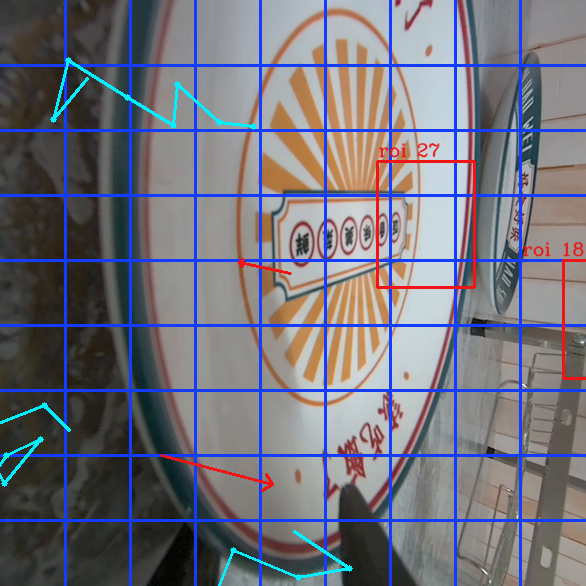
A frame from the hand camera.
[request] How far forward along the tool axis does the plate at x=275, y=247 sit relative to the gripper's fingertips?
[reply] approx. 3.4 centimeters
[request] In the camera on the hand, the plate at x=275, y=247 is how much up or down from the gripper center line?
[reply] up 5.4 centimeters
